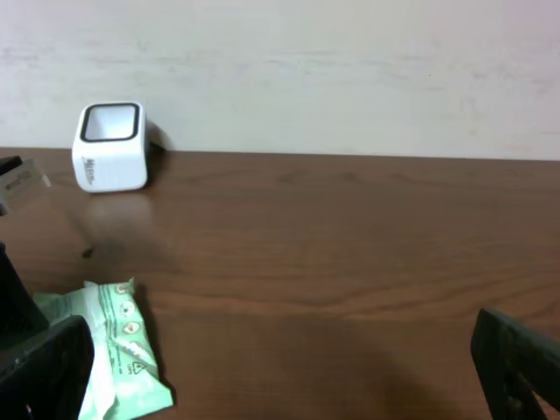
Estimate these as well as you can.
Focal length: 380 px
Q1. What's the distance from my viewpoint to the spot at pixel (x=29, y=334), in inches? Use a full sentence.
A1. Looking through the camera, the spot at pixel (x=29, y=334) is about 9.8 in away.

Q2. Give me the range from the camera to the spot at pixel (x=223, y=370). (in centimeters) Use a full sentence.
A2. The spot at pixel (x=223, y=370) appears at a camera distance of 27.0 cm.

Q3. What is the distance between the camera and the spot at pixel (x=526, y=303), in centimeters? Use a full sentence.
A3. From the viewpoint of this photo, the spot at pixel (x=526, y=303) is 33.2 cm away.

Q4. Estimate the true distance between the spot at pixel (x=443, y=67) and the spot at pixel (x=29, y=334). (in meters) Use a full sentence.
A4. As the crow flies, the spot at pixel (x=443, y=67) to the spot at pixel (x=29, y=334) is 0.554 m.

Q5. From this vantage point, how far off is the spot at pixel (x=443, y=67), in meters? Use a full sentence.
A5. The camera is separated from the spot at pixel (x=443, y=67) by 0.520 m.

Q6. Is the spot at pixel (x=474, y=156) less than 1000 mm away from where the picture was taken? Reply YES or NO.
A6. YES

